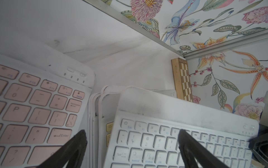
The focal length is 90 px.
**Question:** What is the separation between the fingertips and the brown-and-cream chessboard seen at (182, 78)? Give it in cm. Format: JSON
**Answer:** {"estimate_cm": 35.2}

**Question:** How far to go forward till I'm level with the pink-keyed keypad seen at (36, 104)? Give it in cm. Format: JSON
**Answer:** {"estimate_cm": 1.7}

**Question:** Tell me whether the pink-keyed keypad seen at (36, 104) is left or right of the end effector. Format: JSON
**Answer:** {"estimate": "left"}

